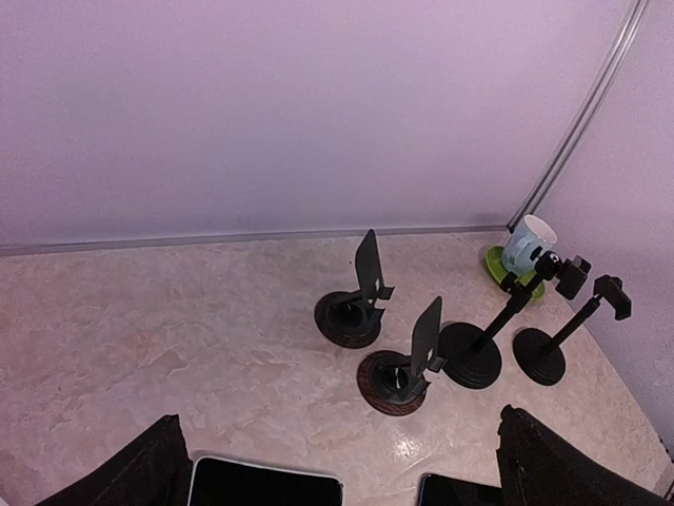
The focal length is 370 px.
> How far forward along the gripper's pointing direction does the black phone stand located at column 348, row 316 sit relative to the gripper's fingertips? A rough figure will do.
approx. 0.35 m
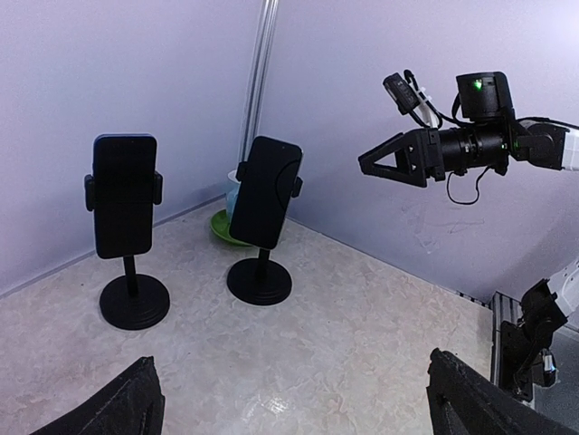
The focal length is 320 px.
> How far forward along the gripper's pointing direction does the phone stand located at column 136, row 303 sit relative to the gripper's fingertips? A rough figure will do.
approx. 0.26 m
